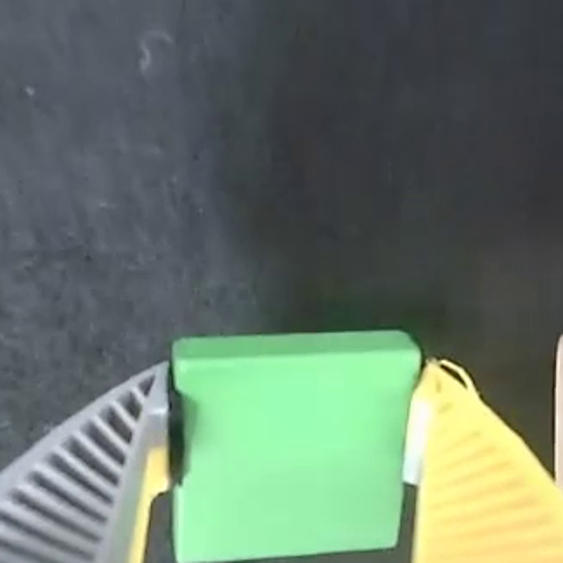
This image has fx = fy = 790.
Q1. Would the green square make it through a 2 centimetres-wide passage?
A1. no

